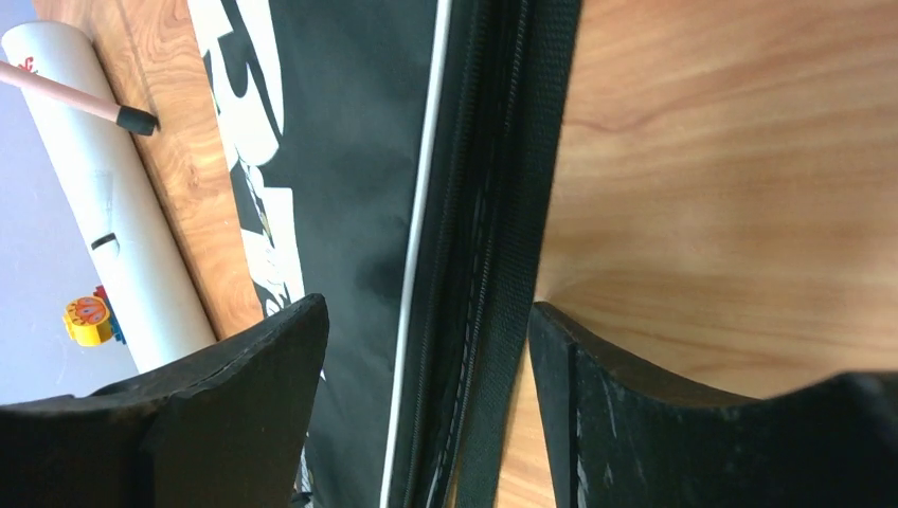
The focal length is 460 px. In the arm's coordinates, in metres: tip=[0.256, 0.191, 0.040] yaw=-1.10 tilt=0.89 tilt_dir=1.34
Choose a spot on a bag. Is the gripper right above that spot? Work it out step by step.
Bag: pixel (391, 100)
Where the gripper would land: (438, 300)
Offset right in the image ≈ -0.014 m
Offset up in the image ≈ 0.065 m
Image right, in the arm's axes = (cos(yaw), sin(yaw)) = (cos(-1.10), sin(-1.10)) = (0.454, -0.891)
Image up, in the arm's axes = (-sin(yaw), cos(yaw)) = (0.891, 0.454)
Move = offset right × image right + offset up × image up = -0.014 × (0.454, -0.891) + 0.065 × (0.891, 0.454) = (0.052, 0.042) m
Target = tip + move = (0.256, 0.191) + (0.052, 0.042) = (0.308, 0.233) m
Length of the move = √(0.052² + 0.042²) = 0.067 m
Lined up (within 0.02 m)? 0.067 ≥ 0.02, so no
